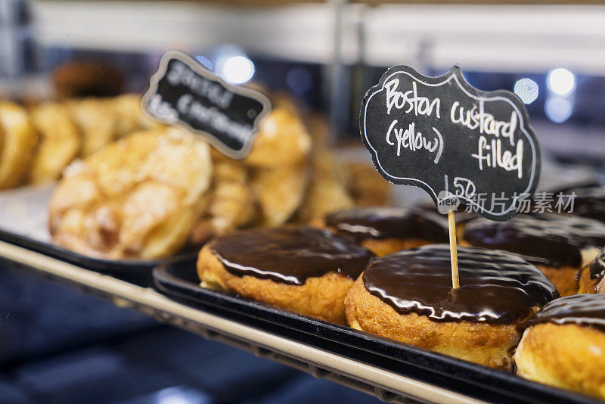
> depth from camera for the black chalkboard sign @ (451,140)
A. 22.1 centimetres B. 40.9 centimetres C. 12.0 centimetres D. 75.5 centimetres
B.
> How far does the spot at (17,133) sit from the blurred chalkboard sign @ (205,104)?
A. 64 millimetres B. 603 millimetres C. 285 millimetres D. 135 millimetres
D.
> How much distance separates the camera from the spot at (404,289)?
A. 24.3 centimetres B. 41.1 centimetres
B.
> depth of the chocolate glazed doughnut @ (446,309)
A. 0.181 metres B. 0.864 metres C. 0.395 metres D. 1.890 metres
C.
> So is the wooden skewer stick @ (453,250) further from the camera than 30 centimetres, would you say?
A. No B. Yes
B.
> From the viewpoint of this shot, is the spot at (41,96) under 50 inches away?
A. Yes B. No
A.
